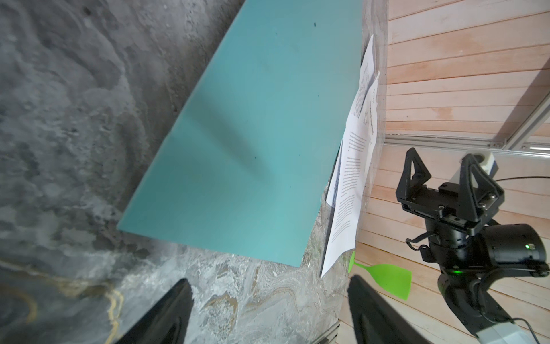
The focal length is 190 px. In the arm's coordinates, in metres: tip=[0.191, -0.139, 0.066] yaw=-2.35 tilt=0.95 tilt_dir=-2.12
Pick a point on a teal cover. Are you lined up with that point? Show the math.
Teal cover: pixel (230, 190)
Where the gripper would land if lowered vertically: (214, 255)
Error right in the picture ≈ 0.014 m
Error up in the picture ≈ 0.035 m
Picture right, in the arm's axes = (cos(yaw), sin(yaw)) = (cos(-2.35), sin(-2.35)) = (-0.703, -0.711)
Picture up, in the arm's axes = (-sin(yaw), cos(yaw)) = (0.711, -0.703)
Move = error right * picture right + error up * picture up = 0.014 * (-0.703, -0.711) + 0.035 * (0.711, -0.703) = (0.015, -0.035) m
Goal = tip + move = (0.191, -0.139) + (0.015, -0.035) = (0.206, -0.174) m
Distance to move = sqrt(0.015^2 + (-0.035)^2) = 0.038 m
Lined up (within 0.02 m)? 0.038 >= 0.02, so no
